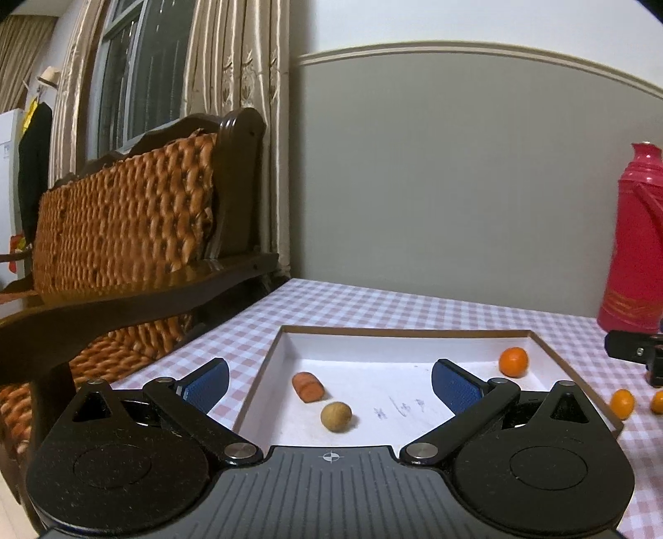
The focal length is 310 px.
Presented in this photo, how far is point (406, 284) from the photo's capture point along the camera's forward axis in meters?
0.674

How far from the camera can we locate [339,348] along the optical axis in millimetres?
366

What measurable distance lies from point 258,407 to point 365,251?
0.500 metres

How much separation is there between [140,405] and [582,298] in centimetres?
74.3

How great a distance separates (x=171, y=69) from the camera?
3.222 ft

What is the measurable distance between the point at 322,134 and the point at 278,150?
4.30 inches

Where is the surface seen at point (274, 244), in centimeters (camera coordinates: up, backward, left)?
(9.6, -71.2, 13.2)

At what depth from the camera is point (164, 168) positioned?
2.063ft

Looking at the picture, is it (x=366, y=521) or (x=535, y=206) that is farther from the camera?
(x=535, y=206)

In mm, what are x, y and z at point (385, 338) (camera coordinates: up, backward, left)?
(-64, -360, -64)

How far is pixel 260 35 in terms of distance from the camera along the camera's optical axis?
565 mm

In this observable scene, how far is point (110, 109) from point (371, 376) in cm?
200.3

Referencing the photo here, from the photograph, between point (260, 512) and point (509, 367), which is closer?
point (260, 512)

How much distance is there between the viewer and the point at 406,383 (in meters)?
0.328

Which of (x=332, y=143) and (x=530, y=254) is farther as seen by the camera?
(x=332, y=143)

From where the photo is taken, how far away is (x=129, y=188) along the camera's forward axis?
69.5 cm

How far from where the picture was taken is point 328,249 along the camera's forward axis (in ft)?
2.389
